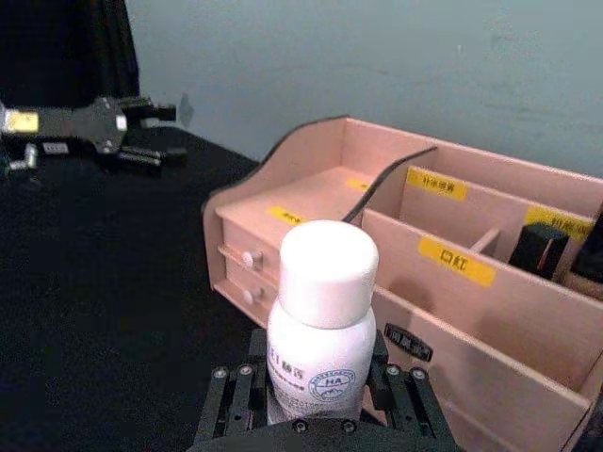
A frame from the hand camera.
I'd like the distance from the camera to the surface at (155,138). 77.3 centimetres.
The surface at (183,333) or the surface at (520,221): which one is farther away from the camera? The surface at (183,333).
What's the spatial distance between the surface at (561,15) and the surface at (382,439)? 37.3 centimetres.
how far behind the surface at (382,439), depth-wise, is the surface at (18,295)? 23.9 centimetres.
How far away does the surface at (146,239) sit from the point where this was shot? 42.5 centimetres.
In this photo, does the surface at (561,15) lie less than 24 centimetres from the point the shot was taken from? No.
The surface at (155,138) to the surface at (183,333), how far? 58.1 centimetres.
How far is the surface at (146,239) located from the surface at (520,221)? 37.1 centimetres.
